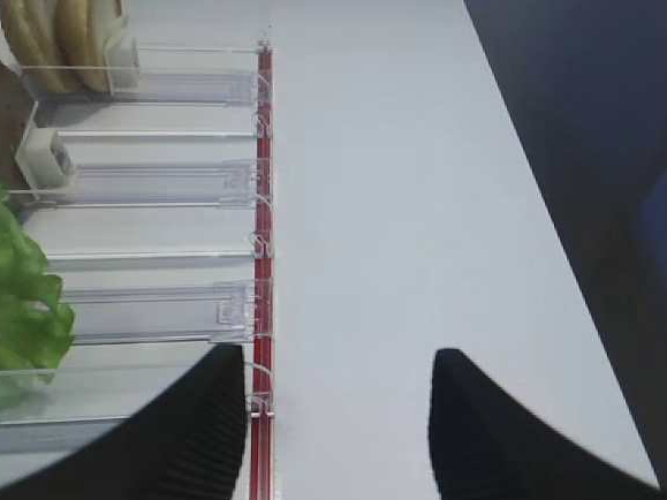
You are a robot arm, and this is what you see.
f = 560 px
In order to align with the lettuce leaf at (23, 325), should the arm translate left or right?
Left, as far as I can tell.

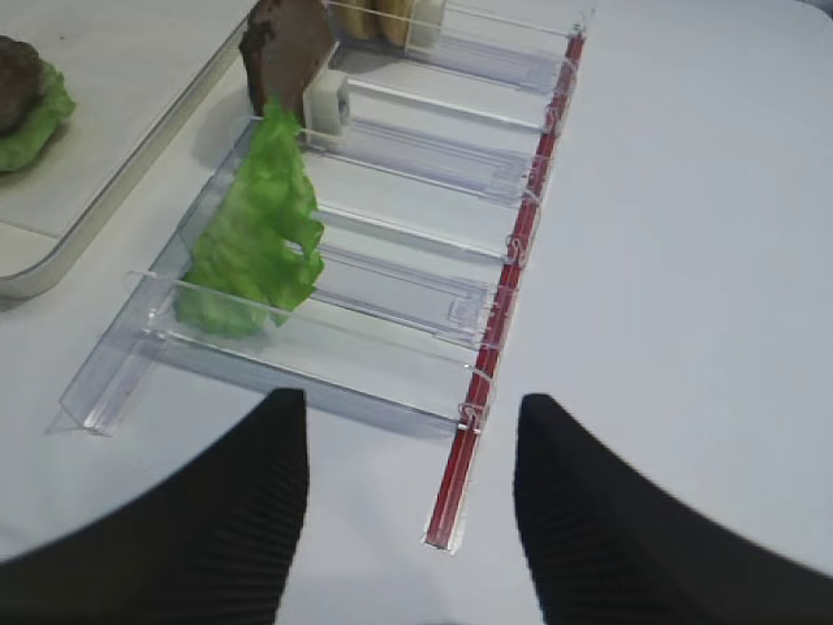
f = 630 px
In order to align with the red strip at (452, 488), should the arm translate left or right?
Right, as far as I can tell.

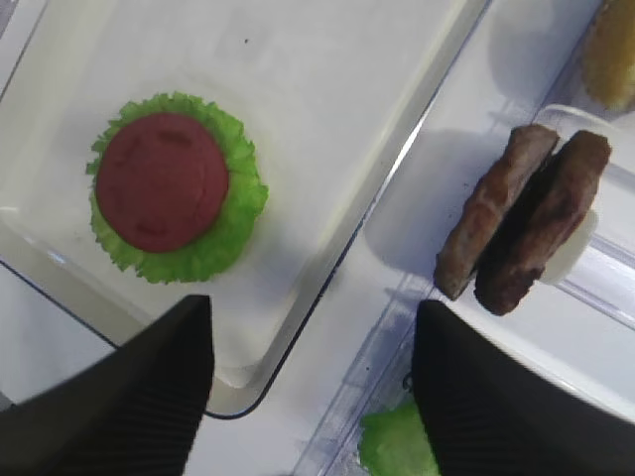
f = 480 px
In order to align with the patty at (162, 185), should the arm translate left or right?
Left, as far as I can tell.

